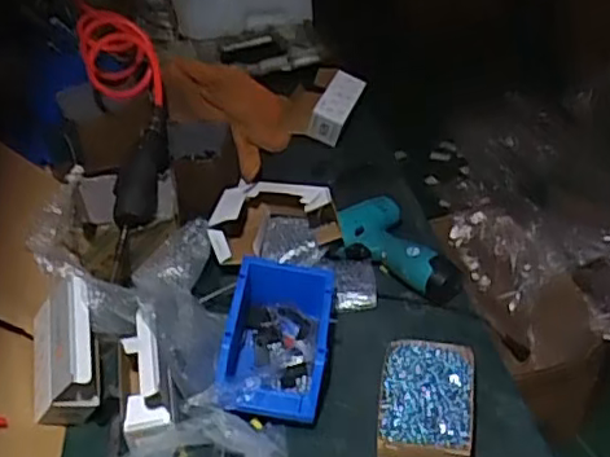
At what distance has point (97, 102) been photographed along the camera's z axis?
1.169 metres

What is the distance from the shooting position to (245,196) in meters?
1.026

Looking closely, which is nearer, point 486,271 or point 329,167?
point 329,167

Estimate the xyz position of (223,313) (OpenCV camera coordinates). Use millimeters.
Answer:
(-103, 108, 930)

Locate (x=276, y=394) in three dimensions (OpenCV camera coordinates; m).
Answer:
(-0.030, 0.178, 0.786)

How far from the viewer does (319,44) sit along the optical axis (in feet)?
4.207

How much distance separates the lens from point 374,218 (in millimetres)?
999

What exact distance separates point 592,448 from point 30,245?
1189 millimetres

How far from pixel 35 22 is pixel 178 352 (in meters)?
0.839

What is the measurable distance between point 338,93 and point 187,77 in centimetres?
26.2

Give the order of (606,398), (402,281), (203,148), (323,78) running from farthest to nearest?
1. (606,398)
2. (323,78)
3. (203,148)
4. (402,281)

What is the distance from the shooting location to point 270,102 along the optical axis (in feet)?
3.873

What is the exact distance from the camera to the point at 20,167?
101.5 centimetres

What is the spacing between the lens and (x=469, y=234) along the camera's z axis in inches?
63.02

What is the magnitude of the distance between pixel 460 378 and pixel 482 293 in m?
0.814

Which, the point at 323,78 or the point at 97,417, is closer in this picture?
the point at 97,417

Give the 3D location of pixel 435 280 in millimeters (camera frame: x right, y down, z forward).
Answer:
(167, 66, 928)

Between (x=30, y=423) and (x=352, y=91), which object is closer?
(x=30, y=423)

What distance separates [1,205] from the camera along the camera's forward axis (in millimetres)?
1048

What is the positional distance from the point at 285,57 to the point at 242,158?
0.827ft

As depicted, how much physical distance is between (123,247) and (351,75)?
1.713ft

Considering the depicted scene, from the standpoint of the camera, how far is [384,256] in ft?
3.150

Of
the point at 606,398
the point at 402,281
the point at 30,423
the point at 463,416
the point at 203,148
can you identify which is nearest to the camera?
the point at 463,416
